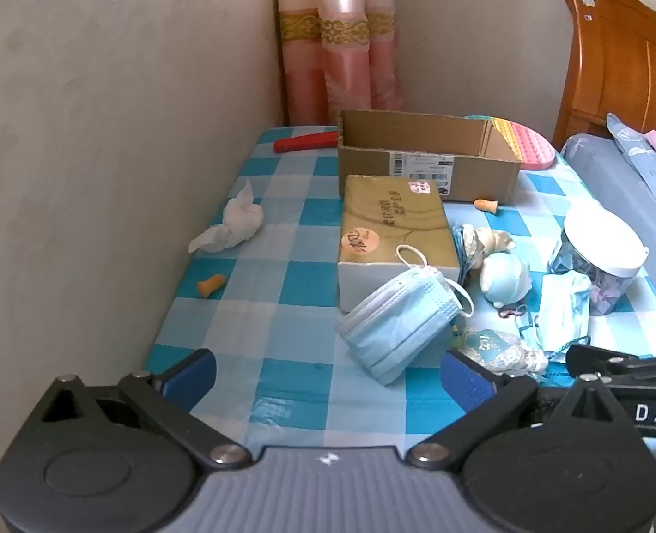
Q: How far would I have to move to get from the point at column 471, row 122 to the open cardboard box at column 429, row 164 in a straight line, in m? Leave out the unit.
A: 0.161
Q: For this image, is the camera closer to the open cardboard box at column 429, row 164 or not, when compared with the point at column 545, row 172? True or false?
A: true
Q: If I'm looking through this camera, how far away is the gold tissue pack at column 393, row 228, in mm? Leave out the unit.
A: 278
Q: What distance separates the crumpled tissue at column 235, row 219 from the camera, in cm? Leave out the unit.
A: 35.6
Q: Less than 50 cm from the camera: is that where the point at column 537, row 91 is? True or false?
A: false
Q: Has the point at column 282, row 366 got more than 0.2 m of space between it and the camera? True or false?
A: true
